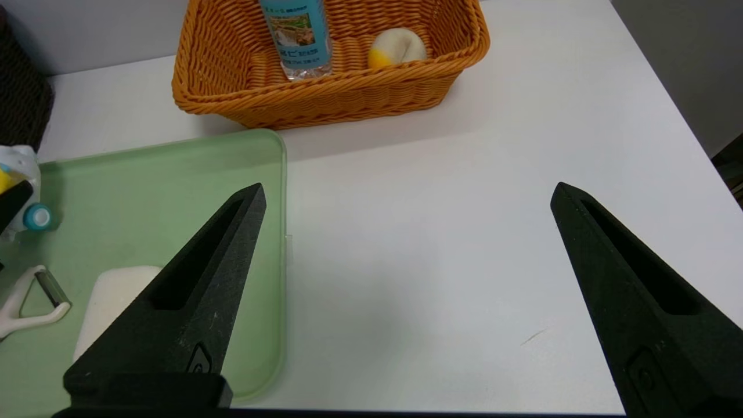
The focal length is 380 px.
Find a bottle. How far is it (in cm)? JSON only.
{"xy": [295, 50], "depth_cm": 39.6}
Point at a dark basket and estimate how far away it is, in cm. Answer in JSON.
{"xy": [26, 96], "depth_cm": 44.6}
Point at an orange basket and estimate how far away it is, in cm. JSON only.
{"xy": [230, 83], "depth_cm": 42.7}
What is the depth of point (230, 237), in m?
0.09
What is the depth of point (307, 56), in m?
0.40
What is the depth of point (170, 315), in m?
0.07
